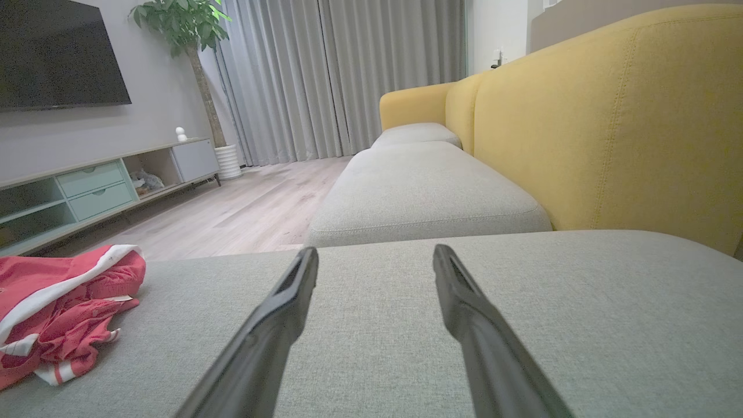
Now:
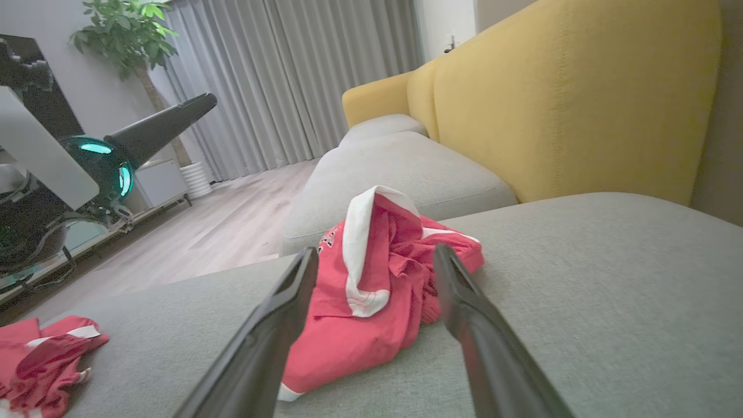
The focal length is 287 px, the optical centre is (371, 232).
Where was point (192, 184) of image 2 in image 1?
[224, 165]
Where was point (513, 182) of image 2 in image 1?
[550, 207]
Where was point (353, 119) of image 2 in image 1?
[388, 122]
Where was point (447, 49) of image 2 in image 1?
[494, 64]
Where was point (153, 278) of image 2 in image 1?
[176, 250]
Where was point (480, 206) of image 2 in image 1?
[513, 227]
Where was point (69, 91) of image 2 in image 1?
[123, 61]
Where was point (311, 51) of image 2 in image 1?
[356, 51]
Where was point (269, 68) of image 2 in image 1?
[313, 62]
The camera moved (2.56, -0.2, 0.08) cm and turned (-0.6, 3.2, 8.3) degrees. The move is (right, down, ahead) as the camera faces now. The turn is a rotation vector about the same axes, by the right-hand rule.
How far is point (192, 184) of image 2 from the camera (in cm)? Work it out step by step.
In image 1: (224, 165)
Lens distortion: small
With the camera's turn undone = (224, 165) rotated by (0.6, -3.2, -8.3) degrees = (194, 184)
Shift in x = 194 - 192 = 2 px, too small to triangulate
Depth by eye ~ 299.8 cm
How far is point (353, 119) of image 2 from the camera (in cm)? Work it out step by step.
In image 1: (388, 122)
Lens distortion: small
With the camera's turn undone = (388, 122) rotated by (0.6, -3.2, -8.3) degrees = (356, 118)
Shift in x = 356 - 353 = 3 px, too small to triangulate
Depth by eye ~ 277.3 cm
